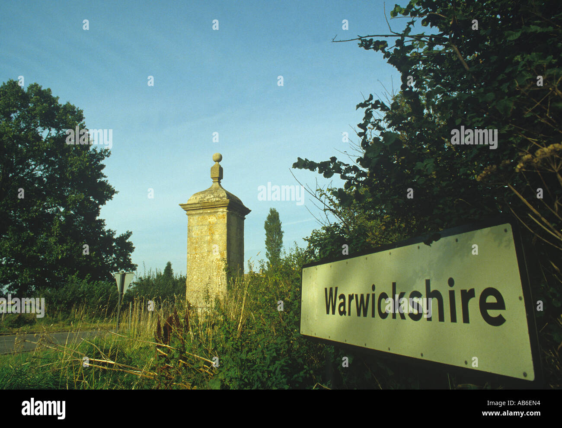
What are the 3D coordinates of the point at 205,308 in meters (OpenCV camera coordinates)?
(-1.33, 1.68, 5.59)

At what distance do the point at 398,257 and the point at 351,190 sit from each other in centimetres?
61

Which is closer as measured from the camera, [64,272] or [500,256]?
[500,256]

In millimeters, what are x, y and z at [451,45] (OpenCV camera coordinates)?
(1048, -1032, 1938)

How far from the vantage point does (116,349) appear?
5312 mm

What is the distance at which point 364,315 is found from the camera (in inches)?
77.6

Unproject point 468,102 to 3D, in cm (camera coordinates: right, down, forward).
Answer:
(91, -54, 153)

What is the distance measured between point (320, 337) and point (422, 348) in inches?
42.9

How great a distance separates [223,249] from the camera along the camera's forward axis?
234 inches

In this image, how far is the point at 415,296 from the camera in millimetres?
1603

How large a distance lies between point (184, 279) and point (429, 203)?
46.0 feet

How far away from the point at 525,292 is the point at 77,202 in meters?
23.2

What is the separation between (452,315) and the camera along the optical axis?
1.37 metres

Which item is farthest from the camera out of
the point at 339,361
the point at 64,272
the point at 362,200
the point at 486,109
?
the point at 64,272

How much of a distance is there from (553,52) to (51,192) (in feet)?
80.5

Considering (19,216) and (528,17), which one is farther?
(19,216)

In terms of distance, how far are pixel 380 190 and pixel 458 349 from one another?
97cm

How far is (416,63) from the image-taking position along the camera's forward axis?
2.13m

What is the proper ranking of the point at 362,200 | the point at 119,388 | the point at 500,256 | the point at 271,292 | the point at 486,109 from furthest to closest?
the point at 271,292, the point at 119,388, the point at 362,200, the point at 486,109, the point at 500,256

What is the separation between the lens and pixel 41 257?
1792 cm

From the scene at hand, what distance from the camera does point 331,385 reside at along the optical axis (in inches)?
101

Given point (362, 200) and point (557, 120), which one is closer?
point (557, 120)

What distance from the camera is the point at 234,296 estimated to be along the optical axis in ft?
16.2
